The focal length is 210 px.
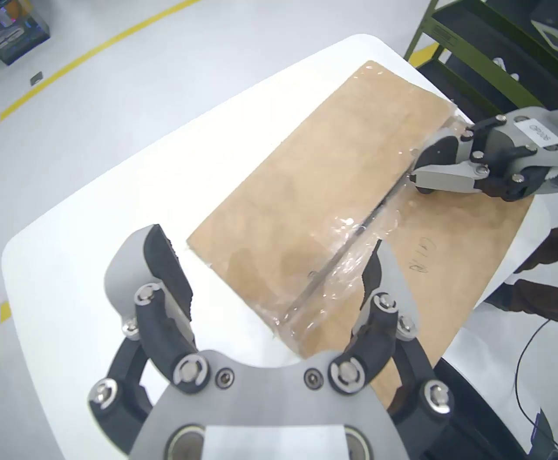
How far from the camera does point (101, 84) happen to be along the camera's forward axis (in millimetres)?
1358

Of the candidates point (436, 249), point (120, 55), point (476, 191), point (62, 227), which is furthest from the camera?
point (120, 55)

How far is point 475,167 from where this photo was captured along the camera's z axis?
0.158 metres

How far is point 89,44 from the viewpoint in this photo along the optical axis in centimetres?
149.5

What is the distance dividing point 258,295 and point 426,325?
14.9cm

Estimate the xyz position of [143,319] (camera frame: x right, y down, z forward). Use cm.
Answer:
(-4.3, 2.9, 6.8)

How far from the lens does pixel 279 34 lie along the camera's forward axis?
4.743ft

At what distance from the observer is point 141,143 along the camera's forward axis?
1.201 metres

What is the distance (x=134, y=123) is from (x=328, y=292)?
1.579 metres

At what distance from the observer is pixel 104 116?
127.5cm

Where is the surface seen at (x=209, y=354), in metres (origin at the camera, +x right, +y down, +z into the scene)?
(-0.019, 0.038, 0.063)

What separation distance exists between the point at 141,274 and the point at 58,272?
463 mm

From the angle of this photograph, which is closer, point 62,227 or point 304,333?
point 304,333

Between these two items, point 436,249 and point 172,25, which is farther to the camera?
point 172,25

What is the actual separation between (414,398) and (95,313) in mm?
466

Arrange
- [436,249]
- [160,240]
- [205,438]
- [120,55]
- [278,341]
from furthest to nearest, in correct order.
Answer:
[120,55]
[278,341]
[436,249]
[160,240]
[205,438]

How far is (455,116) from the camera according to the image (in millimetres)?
222

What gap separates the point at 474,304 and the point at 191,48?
2.023m

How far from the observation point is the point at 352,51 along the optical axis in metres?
0.460

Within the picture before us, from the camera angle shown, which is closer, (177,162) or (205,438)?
(205,438)

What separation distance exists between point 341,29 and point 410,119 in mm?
1906

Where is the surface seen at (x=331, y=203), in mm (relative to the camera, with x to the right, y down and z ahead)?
(59, -29, 205)

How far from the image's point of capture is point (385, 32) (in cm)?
146.6
